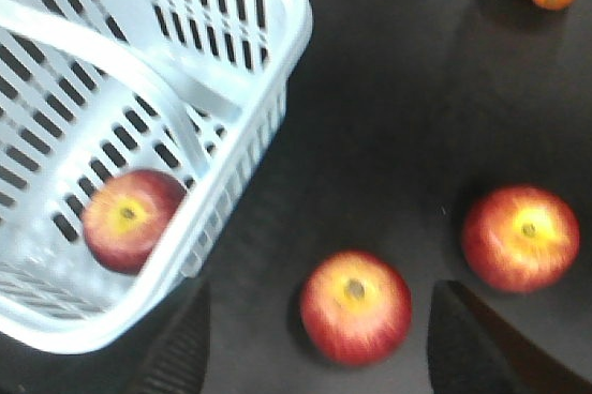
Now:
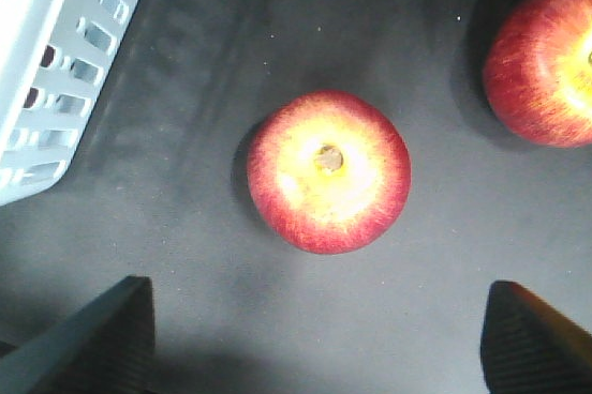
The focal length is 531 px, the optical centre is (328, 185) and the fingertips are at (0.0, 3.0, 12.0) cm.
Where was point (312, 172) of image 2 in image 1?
[344, 298]
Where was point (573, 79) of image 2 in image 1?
[512, 241]
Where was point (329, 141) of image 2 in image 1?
[355, 278]
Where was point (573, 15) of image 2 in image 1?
[506, 203]
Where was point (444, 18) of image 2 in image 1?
[434, 209]
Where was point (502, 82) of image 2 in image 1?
[471, 247]
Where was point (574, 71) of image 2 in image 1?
[512, 236]
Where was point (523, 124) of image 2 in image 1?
[489, 274]
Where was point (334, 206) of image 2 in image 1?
[358, 321]
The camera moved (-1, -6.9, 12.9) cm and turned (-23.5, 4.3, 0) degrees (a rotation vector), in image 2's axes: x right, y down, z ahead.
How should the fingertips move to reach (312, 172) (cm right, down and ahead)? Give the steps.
In image 1: (344, 298)
Lens distortion: small
With the camera's turn undone = (344, 298) rotated by (23.5, -4.3, 0) degrees = (304, 77)
Shift in y = 77 − 172 = -95 px
Pixels from centre = 77 − 185 = -108 px
Depth = (focal length × move down − pixels from centre × move ahead) ÷ shift = (531 × (-6.9) − (-108) × 12.9) ÷ (-95) = (-3663.9 − (-1393.2)) ÷ (-95) = -2270.7 ÷ (-95) = 23.9 cm
Right of the camera = (x − centre x) × depth ÷ focal length = (312 − 328) × 23.9 ÷ 531 = -0.7 cm
Down from the camera = (y − centre y) × depth ÷ focal length = (172 − 185) × 23.9 ÷ 531 = -0.6 cm
From the fingertips = (right, down, depth) − fingertips = (-0.7, -0.6, 23.9) − (0.0, 3.0, 12.0) = (-0.7, -3.6, 11.9) cm
Would closing now pinch that exact spot? no
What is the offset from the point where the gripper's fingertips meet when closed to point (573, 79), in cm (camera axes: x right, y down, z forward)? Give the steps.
In image 1: (512, 241)
Lens distortion: small
With the camera's turn undone = (512, 241) rotated by (23.5, -4.3, 0) degrees = (475, 19)
Shift in x = 475 − 573 = -98 px
Pixels from centre = 475 − 328 = 147 px
Depth = (focal length × move right − pixels from centre × move ahead) ÷ shift = (531 × (-1) − 147 × 12.9) ÷ (-98) = (-531 − 1896.3) ÷ (-98) = -2427.3 ÷ (-98) = 24.8 cm
Right of the camera ≈ 11.3 cm
Down from the camera ≈ -4.9 cm
From the fingertips = (right, down, depth) − fingertips = (11.3, -4.9, 24.8) − (0.0, 3.0, 12.0) = (11.3, -7.9, 12.8) cm
Would closing now pinch that exact spot? no
